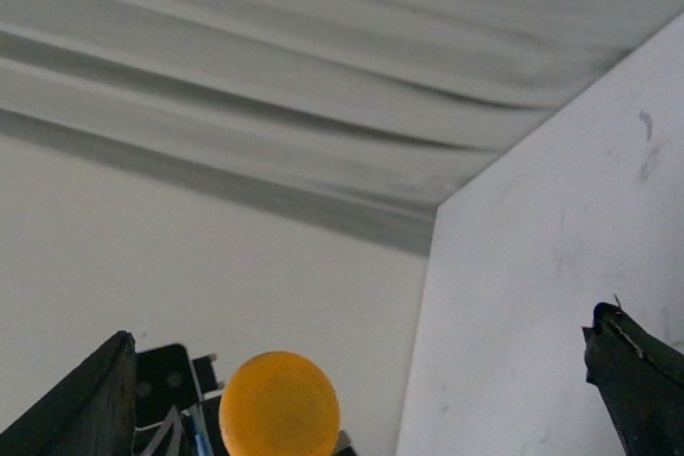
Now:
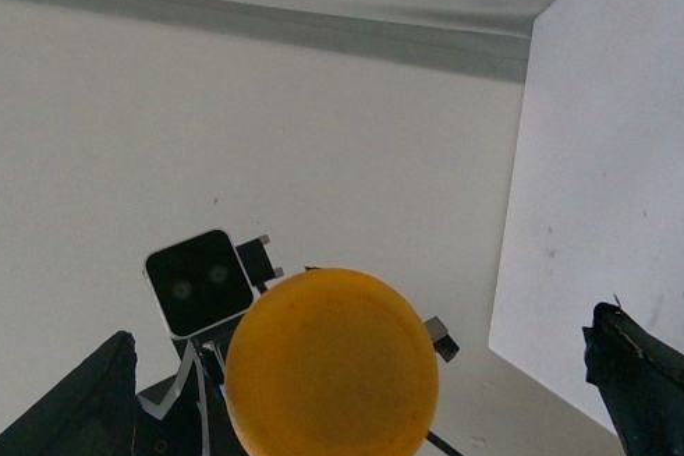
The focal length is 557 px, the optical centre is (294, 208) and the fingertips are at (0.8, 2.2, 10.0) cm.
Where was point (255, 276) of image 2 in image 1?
[203, 385]
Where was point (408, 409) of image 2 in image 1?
[321, 434]
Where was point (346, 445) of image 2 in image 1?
[286, 451]
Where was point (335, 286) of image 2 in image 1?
[287, 361]
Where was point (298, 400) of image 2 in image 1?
[262, 422]
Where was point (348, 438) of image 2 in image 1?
[288, 447]
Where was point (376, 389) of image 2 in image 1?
[305, 421]
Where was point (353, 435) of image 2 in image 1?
[290, 445]
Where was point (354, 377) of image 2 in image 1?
[294, 412]
